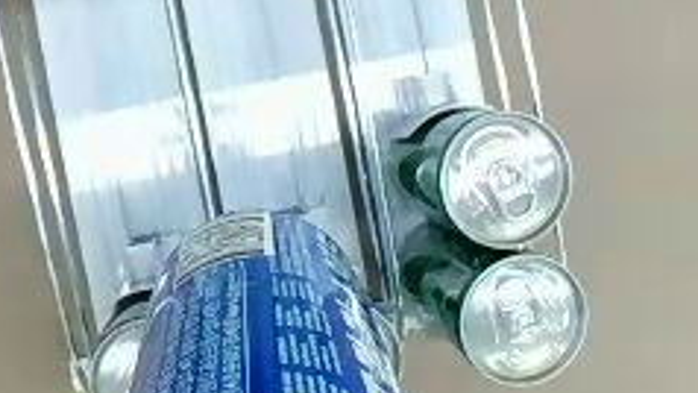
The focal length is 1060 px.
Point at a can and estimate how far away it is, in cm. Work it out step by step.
Pixel: (491, 171)
Edge pixels: (447, 222), (530, 119)
Size in pixels = √((530 − 447)² + (222 − 119)²) = 132 px
True size ≈ 5.2 cm
Distance from the camera = focal length × true size ÷ size in pixels = 1060 × 5.2 ÷ 132 = 41.8 cm
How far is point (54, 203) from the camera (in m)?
0.534
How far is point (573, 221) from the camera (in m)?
0.538
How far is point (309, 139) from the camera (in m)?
0.525
